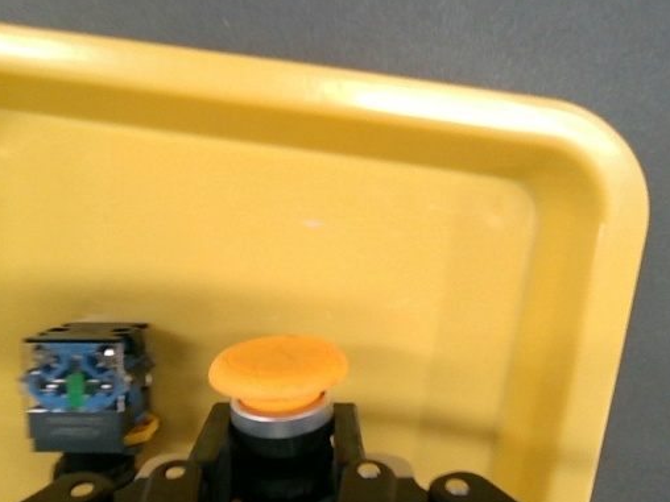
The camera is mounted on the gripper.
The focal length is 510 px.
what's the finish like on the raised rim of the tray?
smooth and glossy
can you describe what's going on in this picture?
a black gripper is at the bottom of the view, with an orange mushroom-style button between its jaws. they're over a yellow tray on a dark grey surface. a blue and black electrical-looking part sits off to the left.
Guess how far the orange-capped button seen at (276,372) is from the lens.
Somewhere near 13.4 cm.
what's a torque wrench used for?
it's used to tighten a bolt or nut to a specific torque.
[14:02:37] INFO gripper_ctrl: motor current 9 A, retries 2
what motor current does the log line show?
9 A
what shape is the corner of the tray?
it's a wide, rounded corner rather than a sharp one.
